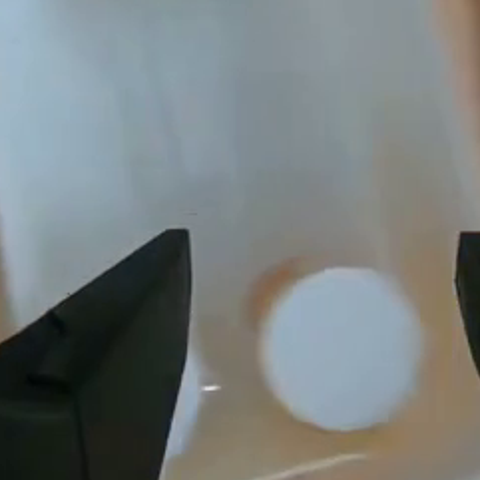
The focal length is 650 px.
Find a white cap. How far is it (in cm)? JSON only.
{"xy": [343, 341], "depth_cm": 17.2}
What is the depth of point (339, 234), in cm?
25.1
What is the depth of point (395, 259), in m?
0.25
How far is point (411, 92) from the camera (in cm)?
26.4
